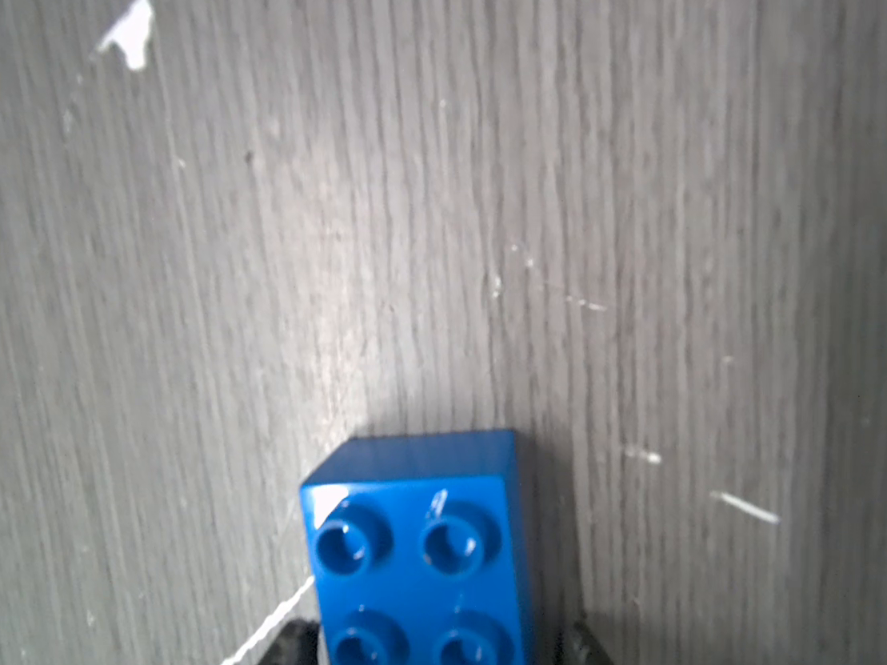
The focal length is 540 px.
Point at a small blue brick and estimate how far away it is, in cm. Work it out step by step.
Pixel: (413, 515)
Endpoints: (326, 640), (532, 619)
Size in pixels = √((532 − 326)² + (640 − 619)²) = 207 px
Actual size ≈ 3.0 cm
Distance = focal length × actual size ÷ size in pixels = 540 × 3.0 ÷ 207 = 7.8 cm
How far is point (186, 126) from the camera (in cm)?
9.0
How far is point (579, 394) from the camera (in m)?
0.085
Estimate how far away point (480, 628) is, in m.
0.076
